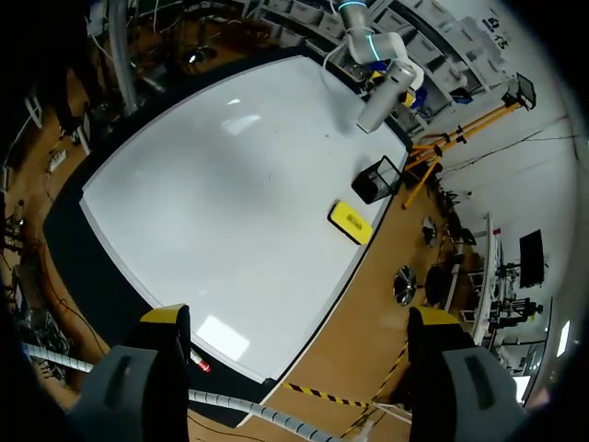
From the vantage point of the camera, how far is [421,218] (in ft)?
6.15

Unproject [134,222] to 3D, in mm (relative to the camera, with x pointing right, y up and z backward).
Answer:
(-308, 6, -267)

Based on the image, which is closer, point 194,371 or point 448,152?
point 194,371

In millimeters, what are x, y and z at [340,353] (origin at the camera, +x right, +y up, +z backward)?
(307, -941, -1186)

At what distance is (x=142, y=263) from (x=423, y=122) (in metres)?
2.17

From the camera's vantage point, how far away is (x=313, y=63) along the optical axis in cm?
56.5

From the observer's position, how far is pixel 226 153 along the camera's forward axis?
1.206 feet

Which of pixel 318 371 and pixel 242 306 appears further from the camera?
pixel 318 371

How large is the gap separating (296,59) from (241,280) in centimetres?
76.0

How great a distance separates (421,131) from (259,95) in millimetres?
1917

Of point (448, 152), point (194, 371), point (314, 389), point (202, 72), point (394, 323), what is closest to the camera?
point (194, 371)

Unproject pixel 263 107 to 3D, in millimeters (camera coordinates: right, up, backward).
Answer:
(-92, 304, -428)

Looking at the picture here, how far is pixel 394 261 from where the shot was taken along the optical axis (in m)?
1.56

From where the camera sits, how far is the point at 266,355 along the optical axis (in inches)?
12.22

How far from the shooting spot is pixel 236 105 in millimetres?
399

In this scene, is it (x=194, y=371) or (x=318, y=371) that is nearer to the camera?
(x=194, y=371)

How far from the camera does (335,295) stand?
0.40 meters

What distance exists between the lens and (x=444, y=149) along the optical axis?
133.7 centimetres

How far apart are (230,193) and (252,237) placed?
94mm

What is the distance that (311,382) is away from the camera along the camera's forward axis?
3.445 ft

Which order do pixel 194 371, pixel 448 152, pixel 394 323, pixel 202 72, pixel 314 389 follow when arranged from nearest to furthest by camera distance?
pixel 194 371, pixel 202 72, pixel 314 389, pixel 394 323, pixel 448 152

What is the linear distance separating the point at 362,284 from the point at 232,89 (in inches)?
56.24

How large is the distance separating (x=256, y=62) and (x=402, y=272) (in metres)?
1.83
